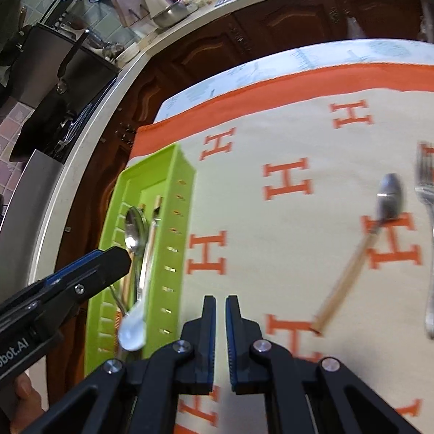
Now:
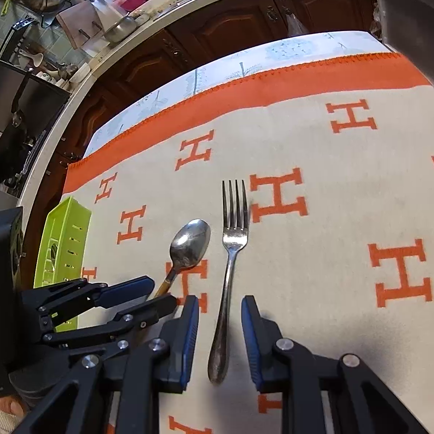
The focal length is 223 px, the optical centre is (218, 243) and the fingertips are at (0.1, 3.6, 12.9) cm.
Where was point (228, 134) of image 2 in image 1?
[380, 106]
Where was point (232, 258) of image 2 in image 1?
out of view
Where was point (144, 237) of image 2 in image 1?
[317, 190]
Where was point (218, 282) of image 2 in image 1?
[426, 234]
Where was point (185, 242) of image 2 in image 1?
[391, 194]
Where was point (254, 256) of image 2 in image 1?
out of view
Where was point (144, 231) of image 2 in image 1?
[315, 183]
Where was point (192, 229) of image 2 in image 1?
[393, 182]
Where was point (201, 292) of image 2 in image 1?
[412, 243]
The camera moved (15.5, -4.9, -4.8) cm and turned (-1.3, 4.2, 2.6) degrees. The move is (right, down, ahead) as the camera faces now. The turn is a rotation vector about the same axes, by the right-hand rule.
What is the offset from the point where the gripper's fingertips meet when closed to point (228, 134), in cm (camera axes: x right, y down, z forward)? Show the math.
Same point in image 1: (380, 106)
Lens distortion: too large to triangulate
Depth by eye: about 22.2 cm
Right of the camera: about 1.0 cm
Down from the camera: about -11.9 cm
From the fingertips = (right, down, depth) - fingertips = (1.0, -11.9, 22.2) - (0.1, 3.6, 12.9) = (0.9, -15.5, 9.3) cm
Between the fingers? no
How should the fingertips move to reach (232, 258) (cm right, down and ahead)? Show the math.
Same point in image 1: out of view, so can't triangulate
Depth by eye: about 17.5 cm
Right of the camera = (x - centre x) * depth / focal length = (232 - 218) * 17.5 / 223 = 1.1 cm
Down from the camera = (y - centre y) * depth / focal length = (258 - 243) * 17.5 / 223 = 1.2 cm
From the fingertips = (right, down, depth) - fingertips = (1.1, 1.2, 17.5) - (0.1, 3.6, 12.9) = (1.0, -2.4, 4.6) cm
Between the fingers? no
